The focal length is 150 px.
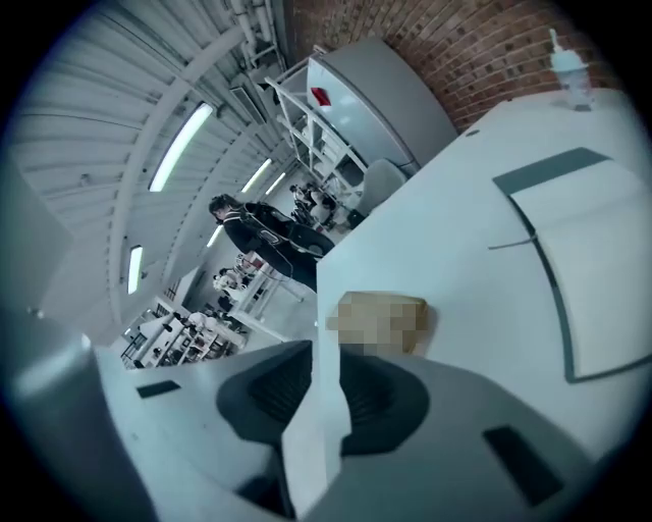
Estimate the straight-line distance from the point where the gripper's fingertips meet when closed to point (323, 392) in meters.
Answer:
0.18

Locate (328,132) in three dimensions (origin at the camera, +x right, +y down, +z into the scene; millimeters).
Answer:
(23, -1162, 1139)

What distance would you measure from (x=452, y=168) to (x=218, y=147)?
3.79 meters

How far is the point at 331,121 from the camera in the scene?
3.367 ft

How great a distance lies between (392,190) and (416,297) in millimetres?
1075

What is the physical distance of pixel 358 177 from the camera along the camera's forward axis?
203.6 centimetres

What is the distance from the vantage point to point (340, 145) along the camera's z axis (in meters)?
1.20

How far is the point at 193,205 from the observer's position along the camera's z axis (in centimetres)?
289.5

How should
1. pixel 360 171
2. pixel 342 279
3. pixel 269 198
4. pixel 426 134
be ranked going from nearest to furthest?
pixel 342 279 → pixel 426 134 → pixel 360 171 → pixel 269 198

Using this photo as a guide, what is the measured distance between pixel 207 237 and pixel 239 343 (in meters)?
3.13

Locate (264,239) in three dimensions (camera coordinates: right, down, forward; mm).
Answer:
(-523, -194, 1249)

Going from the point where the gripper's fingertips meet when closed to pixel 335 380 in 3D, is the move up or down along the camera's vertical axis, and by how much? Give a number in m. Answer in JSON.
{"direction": "down", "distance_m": 0.129}

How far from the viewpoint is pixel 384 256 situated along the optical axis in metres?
0.31

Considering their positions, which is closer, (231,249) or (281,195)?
(231,249)

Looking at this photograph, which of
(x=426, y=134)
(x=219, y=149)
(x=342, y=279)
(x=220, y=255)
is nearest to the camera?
(x=342, y=279)

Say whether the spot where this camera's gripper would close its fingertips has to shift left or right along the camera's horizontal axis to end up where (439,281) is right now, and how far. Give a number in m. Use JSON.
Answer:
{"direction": "right", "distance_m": 0.163}

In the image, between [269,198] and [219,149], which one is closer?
[219,149]

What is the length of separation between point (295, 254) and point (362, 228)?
0.97 m

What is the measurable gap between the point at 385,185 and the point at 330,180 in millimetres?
2259

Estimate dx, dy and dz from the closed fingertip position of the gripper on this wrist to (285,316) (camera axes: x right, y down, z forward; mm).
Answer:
(-691, 896, 2441)

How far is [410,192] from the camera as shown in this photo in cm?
40.3

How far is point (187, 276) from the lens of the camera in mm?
3799

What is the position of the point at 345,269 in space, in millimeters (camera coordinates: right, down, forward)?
(51, 20, 394)

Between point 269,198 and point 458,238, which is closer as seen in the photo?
point 458,238

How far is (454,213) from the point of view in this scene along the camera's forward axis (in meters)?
0.23

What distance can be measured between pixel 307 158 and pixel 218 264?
3.97 metres

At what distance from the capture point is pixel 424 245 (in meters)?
0.25
